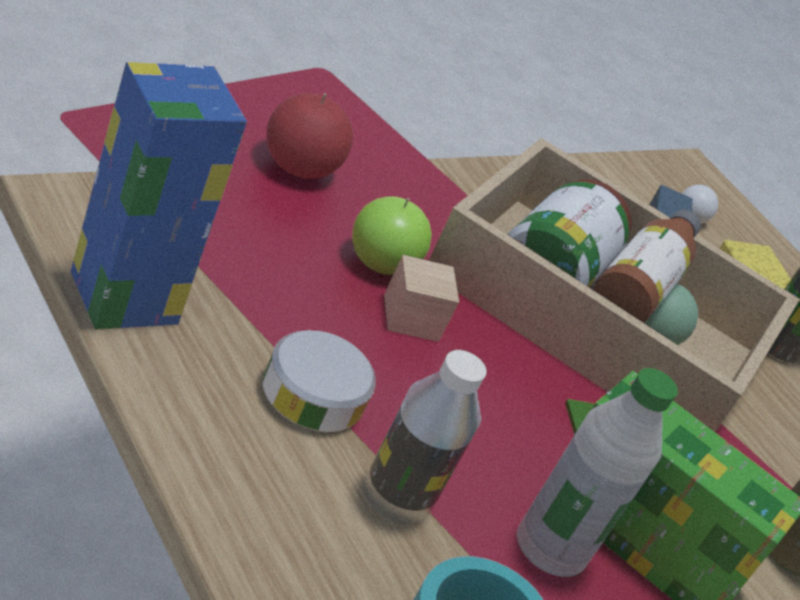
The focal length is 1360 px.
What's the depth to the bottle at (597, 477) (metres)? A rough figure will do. 1.0
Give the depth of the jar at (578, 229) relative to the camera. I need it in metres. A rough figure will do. 1.2
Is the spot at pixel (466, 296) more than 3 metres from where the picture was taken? no
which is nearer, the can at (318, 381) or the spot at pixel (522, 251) can at (318, 381)
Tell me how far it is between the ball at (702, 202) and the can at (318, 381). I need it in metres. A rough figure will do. 0.6
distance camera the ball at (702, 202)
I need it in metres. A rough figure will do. 1.5
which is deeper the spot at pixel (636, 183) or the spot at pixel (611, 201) spot at pixel (636, 183)
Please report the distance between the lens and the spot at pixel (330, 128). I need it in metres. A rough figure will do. 1.3
